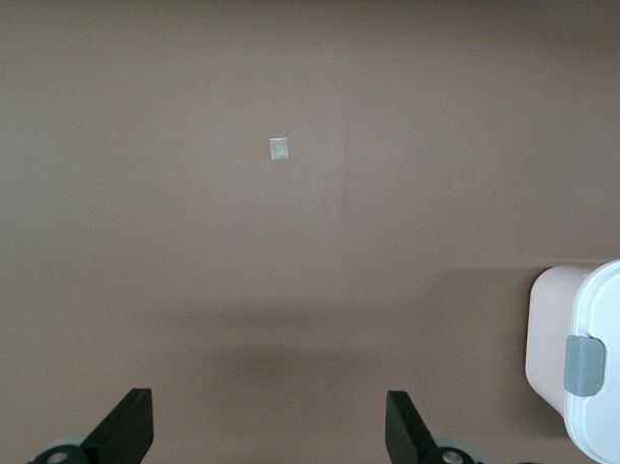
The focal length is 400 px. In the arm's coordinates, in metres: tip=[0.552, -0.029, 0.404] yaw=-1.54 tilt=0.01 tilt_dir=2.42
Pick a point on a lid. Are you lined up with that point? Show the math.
Lid: pixel (591, 380)
Going straight down, the gripper lands at: (291, 265)
Offset right in the image ≈ 0.329 m
Offset up in the image ≈ -0.113 m
Image right, in the arm's axes = (cos(yaw), sin(yaw)) = (cos(-1.54), sin(-1.54)) = (0.031, -1.000)
Image up, in the arm's axes = (-sin(yaw), cos(yaw)) = (1.000, 0.031)
Move = offset right × image right + offset up × image up = 0.329 × (0.031, -1.000) + (-0.113) × (1.000, 0.031) = (-0.103, -0.333) m
Target = tip + move = (0.552, -0.029) + (-0.103, -0.333) = (0.449, -0.362) m
Distance to move = √((-0.103)² + (-0.333)²) = 0.349 m
Lined up (within 0.02 m)? 0.349 ≥ 0.02, so no
